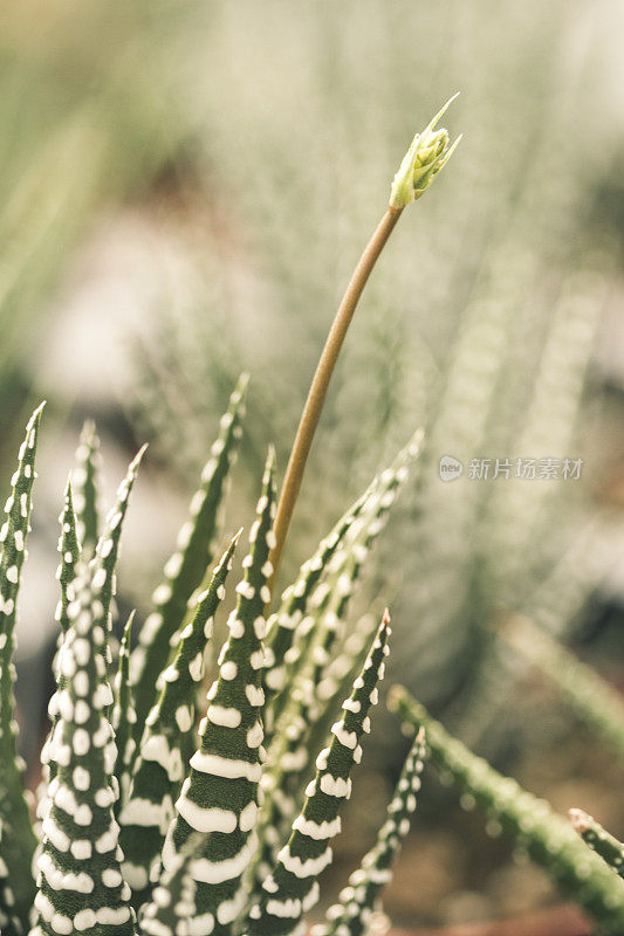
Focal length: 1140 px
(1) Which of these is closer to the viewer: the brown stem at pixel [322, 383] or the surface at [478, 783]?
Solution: the brown stem at pixel [322, 383]
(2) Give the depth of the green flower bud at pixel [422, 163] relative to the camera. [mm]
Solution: 124 millimeters
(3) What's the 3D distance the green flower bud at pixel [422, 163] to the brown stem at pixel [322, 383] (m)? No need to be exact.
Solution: 0.03 meters
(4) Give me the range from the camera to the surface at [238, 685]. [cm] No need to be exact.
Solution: 13 centimeters
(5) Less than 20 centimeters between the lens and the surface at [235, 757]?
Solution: yes
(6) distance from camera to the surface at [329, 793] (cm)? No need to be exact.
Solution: 13 centimeters
